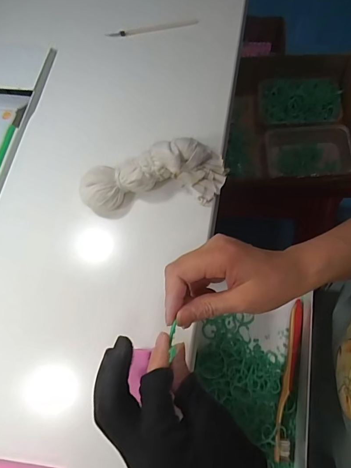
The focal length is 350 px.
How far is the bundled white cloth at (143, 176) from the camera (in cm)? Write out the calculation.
Opposite edges: (79, 187), (226, 170)
True span across the view ≈ 16.1 cm
Apparent span = √((226 − 79)² + (187 − 170)²) = 148 px
Distance from the camera = focal length × true span / apparent span = 350 × 16.1 / 148 = 38.1 cm
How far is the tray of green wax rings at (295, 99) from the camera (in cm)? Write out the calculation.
Opposite edges: (258, 102), (341, 102)
True span across the view ≈ 16.8 cm
Apparent span = 341 − 258 = 83 px
Distance from the camera = focal length × true span / apparent span = 350 × 16.8 / 83 = 70.8 cm
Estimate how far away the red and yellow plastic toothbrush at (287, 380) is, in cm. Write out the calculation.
Opposite edges: (296, 300), (280, 462)
True span across the view ≈ 19.5 cm
Apparent span = √((296 − 280)² + (462 − 300)²) = 163 px
Distance from the camera = focal length × true span / apparent span = 350 × 19.5 / 163 = 41.9 cm
